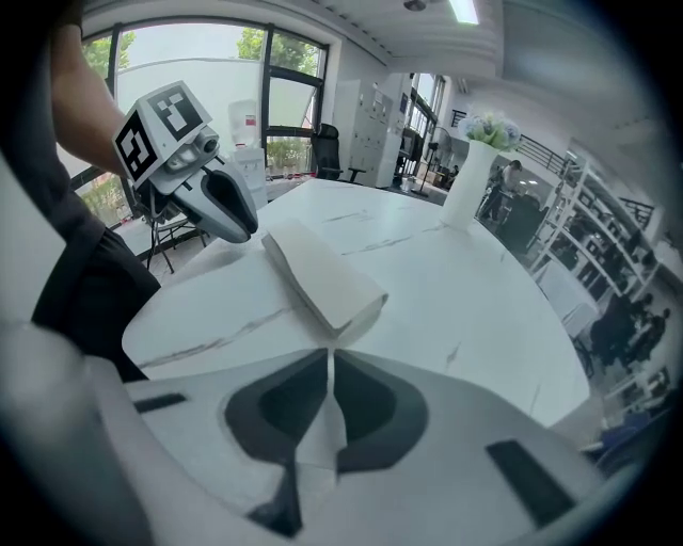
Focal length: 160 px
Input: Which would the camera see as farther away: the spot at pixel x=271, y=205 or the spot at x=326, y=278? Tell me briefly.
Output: Farther: the spot at pixel x=271, y=205
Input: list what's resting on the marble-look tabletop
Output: a folded off-white item, a white vase with flowers
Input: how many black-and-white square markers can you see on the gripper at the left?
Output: two
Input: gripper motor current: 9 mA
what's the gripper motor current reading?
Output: 9 mA
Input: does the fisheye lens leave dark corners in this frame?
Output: Yes, the corners are black and the view is visibly curved.
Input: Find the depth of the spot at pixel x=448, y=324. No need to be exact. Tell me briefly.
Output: It's about 15 centimeters away.
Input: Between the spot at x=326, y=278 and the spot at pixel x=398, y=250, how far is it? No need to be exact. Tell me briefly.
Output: Approximately 16 centimeters.
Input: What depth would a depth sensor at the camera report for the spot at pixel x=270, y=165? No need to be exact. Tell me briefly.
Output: The depth is 210 centimeters.
